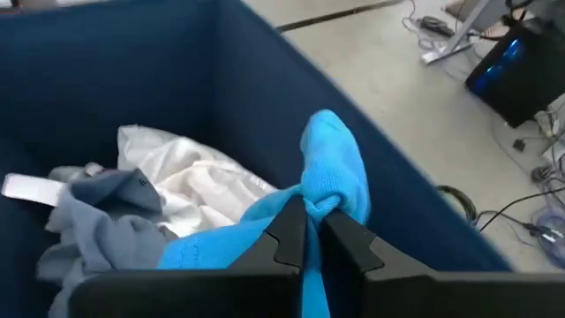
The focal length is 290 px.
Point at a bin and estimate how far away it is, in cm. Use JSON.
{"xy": [179, 66], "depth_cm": 33.0}
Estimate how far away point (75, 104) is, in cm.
29.7
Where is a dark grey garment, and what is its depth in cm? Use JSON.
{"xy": [118, 207], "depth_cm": 27.1}
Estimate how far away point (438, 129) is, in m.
1.713
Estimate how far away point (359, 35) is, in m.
2.135
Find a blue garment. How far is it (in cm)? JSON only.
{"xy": [332, 186], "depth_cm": 9.9}
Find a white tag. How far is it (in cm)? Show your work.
Pixel: (28, 188)
Edges: (30, 200), (35, 176)
Span in pixels = √((35 - 30)² + (200 - 176)²) = 25 px
Physical span ≈ 2.1 cm
Depth = focal length · physical span / span in pixels = 290 · 2.1 / 25 = 24.4 cm
